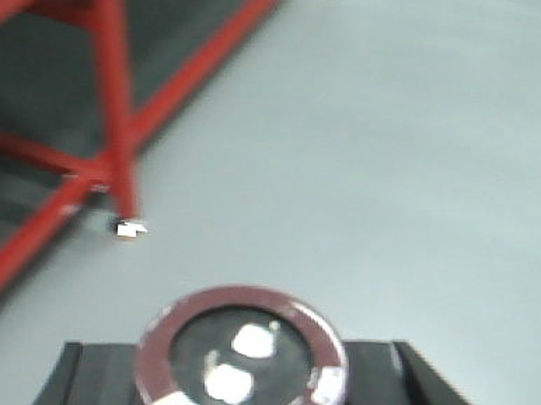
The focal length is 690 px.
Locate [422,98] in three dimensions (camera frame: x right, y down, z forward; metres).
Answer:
(0.438, -0.300, 2.034)

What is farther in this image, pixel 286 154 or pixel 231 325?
pixel 286 154

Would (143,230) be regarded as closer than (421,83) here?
Yes

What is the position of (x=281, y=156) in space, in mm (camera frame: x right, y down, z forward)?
(27, -120, 1801)

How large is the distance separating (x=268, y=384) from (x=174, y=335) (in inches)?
0.66

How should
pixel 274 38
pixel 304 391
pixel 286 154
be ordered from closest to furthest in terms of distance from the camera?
pixel 304 391
pixel 286 154
pixel 274 38

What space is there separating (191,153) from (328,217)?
0.406 meters

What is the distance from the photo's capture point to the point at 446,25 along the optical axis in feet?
7.920

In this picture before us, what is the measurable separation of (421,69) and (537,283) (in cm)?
86.7

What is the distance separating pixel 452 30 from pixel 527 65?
29.8 centimetres

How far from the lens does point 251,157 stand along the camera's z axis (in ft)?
5.873

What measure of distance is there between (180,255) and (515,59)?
4.412 ft

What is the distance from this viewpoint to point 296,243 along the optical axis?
1.570m

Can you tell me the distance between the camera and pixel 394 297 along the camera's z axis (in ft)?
4.850

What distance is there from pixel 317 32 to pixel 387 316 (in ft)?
3.817

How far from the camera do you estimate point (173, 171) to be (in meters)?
1.734

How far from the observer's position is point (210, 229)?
5.231 feet

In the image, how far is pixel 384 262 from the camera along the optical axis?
1.564 m

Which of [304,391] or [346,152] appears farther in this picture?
[346,152]

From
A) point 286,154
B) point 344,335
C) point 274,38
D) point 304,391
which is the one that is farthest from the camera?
point 274,38

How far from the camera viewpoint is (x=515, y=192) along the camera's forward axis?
5.750 ft

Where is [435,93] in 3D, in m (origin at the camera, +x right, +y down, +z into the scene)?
(0.480, -0.320, 2.063)

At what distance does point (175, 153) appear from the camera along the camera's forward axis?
5.816 feet
